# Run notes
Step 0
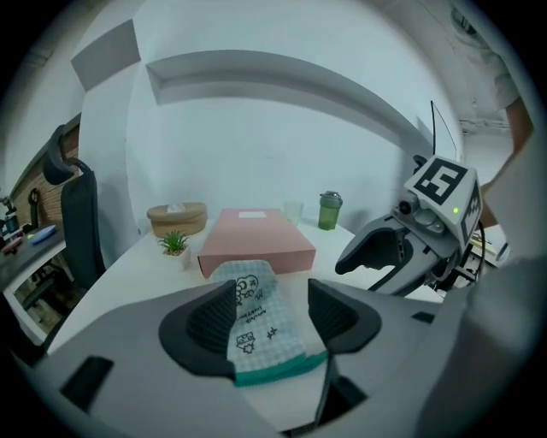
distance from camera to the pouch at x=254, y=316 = 16 cm
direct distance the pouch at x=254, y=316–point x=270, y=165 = 60 cm
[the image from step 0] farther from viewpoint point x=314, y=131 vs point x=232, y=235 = point x=314, y=131
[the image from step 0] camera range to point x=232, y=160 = 56 cm
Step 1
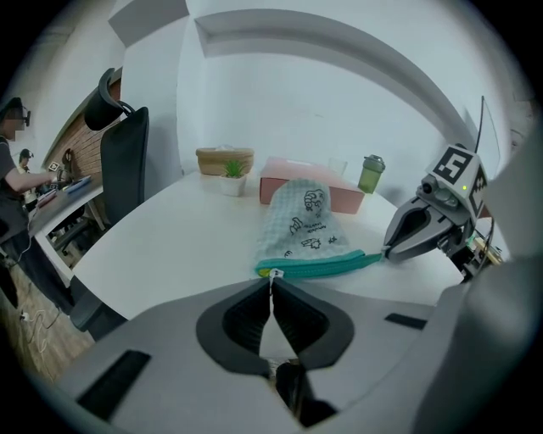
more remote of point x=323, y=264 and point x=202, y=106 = point x=202, y=106
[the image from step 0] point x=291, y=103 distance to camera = 51 cm
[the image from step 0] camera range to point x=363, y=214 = 84 cm
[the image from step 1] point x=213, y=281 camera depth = 12 cm
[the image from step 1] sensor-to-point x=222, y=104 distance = 48 cm
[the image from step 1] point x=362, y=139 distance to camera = 54 cm
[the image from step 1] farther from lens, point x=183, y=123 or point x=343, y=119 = point x=343, y=119
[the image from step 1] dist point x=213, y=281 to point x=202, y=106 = 77 cm
